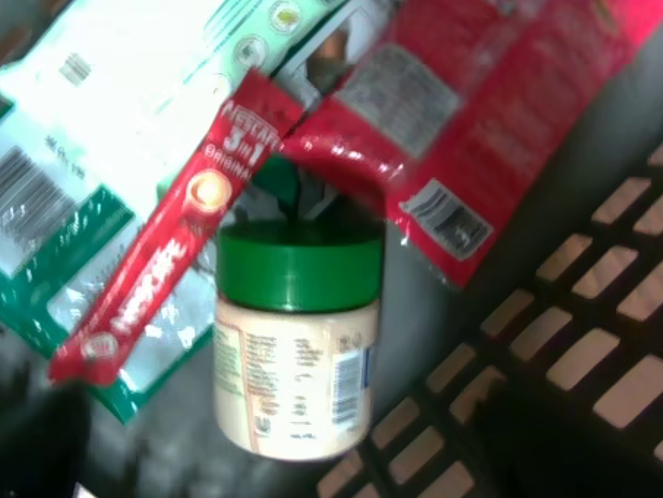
Prompt: Keeping the barcode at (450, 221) where it is, which way must the round green-lidded container at (300, 268) be moved to reach it, right or left?
Response: Right

Prompt: Is the barcode over 0.38 inches wide?
Response: Yep

